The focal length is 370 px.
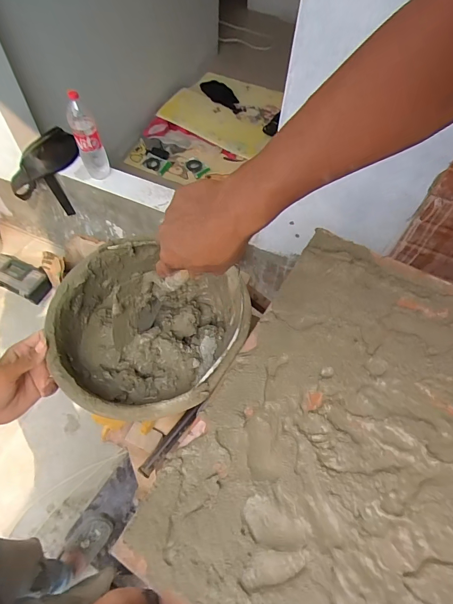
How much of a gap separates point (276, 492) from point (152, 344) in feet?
0.866

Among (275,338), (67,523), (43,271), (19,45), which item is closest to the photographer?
(275,338)

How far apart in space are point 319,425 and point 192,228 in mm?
269

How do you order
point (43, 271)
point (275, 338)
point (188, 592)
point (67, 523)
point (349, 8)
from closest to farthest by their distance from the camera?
point (188, 592), point (275, 338), point (349, 8), point (67, 523), point (43, 271)

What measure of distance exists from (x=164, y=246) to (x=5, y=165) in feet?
4.897

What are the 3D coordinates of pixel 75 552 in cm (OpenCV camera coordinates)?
(-51.9, 86.0, 125.4)

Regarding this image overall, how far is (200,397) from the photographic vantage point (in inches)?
17.89

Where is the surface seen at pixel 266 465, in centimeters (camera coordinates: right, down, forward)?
(4.4, 18.4, 41.1)

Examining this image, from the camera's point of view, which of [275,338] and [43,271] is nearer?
[275,338]

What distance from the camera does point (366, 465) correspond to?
404mm

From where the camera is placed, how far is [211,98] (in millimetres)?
2274

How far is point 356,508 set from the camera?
15.06 inches

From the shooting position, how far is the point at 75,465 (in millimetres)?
1473

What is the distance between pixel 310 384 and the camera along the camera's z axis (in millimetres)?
447

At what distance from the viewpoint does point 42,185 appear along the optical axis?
1.450m

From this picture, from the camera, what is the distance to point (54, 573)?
42.37 inches

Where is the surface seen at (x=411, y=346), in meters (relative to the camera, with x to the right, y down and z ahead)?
(0.236, 0.056, 0.465)

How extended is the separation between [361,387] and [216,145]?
205.4 centimetres

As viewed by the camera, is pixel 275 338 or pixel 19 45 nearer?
pixel 275 338

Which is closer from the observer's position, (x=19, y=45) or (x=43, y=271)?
(x=19, y=45)

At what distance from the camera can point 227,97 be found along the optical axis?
2.299 meters

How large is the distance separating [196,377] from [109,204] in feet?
3.592

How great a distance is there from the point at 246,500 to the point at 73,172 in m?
1.352
